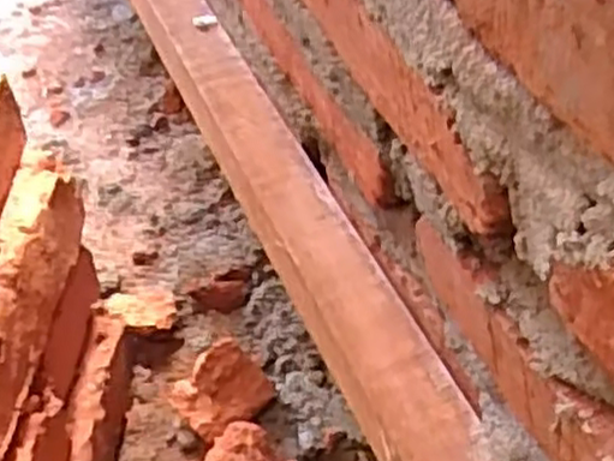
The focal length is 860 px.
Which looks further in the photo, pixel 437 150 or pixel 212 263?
pixel 212 263

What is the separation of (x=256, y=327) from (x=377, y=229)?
19.6cm

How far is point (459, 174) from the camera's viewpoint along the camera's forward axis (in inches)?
9.97

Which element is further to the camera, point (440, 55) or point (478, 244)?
point (478, 244)

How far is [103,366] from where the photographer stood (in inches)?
20.89

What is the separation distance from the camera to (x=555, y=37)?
0.17 meters

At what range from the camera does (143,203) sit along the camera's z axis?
681 mm

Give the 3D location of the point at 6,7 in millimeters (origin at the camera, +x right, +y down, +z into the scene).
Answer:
(-286, -214, 856)

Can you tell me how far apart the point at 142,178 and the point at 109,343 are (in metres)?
0.20

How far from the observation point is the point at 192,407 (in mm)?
522

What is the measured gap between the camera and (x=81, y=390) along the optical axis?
513mm

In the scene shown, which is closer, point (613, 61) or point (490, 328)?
point (613, 61)

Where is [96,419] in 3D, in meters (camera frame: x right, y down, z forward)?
(-0.117, 0.106, 0.506)

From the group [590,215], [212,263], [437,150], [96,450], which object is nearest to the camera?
[590,215]

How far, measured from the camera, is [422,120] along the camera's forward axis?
0.863 ft

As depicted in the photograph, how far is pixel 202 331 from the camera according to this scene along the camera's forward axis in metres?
0.59

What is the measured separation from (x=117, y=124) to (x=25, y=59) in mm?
130

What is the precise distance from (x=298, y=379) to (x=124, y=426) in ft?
0.35

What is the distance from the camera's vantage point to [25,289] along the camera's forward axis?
0.46 metres

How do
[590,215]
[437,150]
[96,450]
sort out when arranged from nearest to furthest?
[590,215] < [437,150] < [96,450]

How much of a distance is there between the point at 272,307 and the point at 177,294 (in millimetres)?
68

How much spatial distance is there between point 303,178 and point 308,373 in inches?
5.74

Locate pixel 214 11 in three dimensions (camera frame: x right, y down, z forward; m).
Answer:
(-0.058, -0.138, 0.549)
